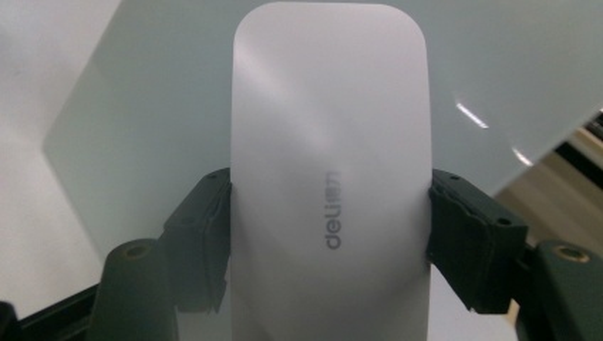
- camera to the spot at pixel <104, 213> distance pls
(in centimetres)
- Approximately 19.5 centimetres
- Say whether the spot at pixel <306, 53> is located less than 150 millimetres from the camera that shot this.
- Yes
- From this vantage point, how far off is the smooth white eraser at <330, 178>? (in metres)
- Approximately 0.086 metres
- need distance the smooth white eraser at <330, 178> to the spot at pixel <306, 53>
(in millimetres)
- Approximately 38 millimetres
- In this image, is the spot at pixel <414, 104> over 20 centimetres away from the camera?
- No
